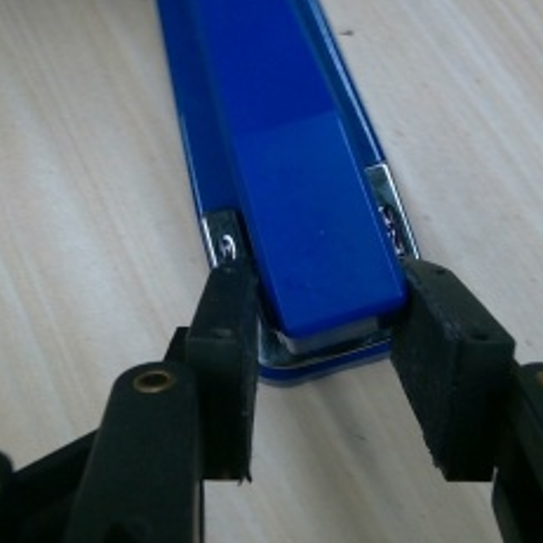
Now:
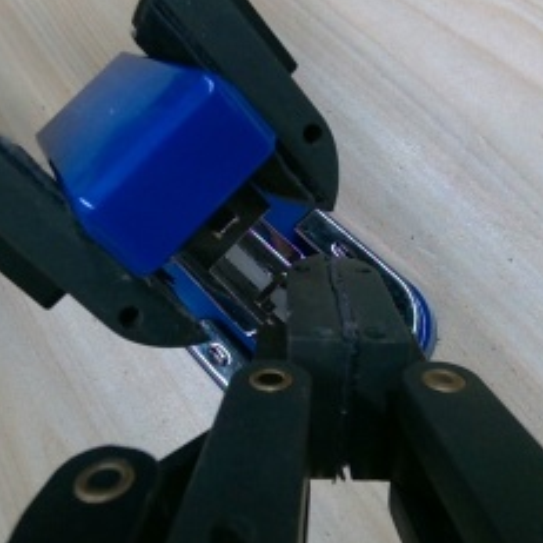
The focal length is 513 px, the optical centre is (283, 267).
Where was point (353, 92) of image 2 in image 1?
[508, 65]
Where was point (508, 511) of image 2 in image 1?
on the gripper
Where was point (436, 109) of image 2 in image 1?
out of view
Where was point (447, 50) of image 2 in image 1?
out of view
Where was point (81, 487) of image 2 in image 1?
on the gripper
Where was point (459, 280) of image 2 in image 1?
out of view
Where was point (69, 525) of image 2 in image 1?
on the gripper
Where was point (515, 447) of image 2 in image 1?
on the gripper
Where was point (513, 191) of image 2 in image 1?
out of view
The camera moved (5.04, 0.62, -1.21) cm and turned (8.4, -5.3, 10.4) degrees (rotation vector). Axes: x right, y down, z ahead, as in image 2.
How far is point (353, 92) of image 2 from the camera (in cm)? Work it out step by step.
Same point in image 1: (508, 65)
Lens distortion: small
With the camera's turn undone = (508, 65) rotated by (-8.4, 5.3, -10.4) degrees = (520, 101)
Shift in x = 520 - 353 = 167 px
Pixels from centre = 520 - 283 = 237 px
Depth = (focal length * move right - pixels from centre * move ahead) / shift = (513 * 5.04 - 237 * (-1.21)) / 167 = (2585.52 - (-286.77)) / 167 = 2872.29 / 167 = 17.2 cm
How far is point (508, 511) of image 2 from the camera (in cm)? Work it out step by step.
Same point in image 1: it moves with the camera, so can't triangulate
Depth ≈ 4.0 cm
